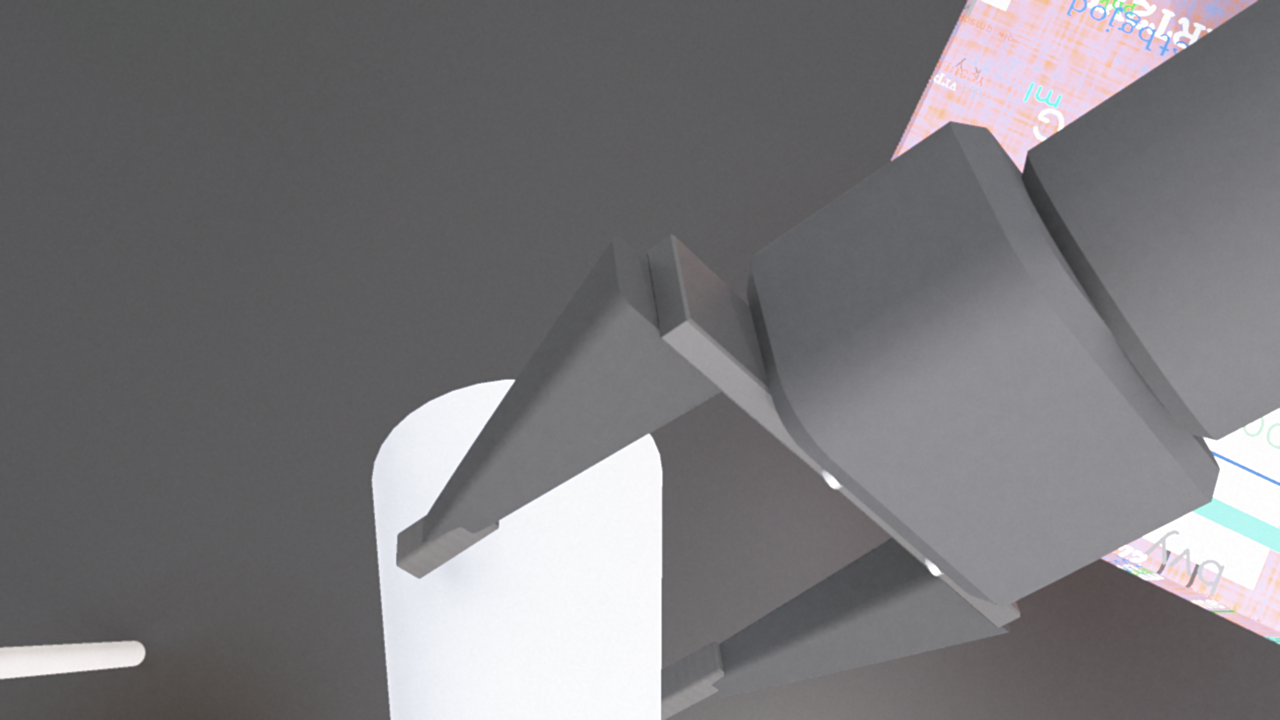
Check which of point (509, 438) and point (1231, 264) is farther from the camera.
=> point (509, 438)
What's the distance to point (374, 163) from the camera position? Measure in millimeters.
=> 1598 millimeters
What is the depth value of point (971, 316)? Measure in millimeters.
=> 189 millimeters
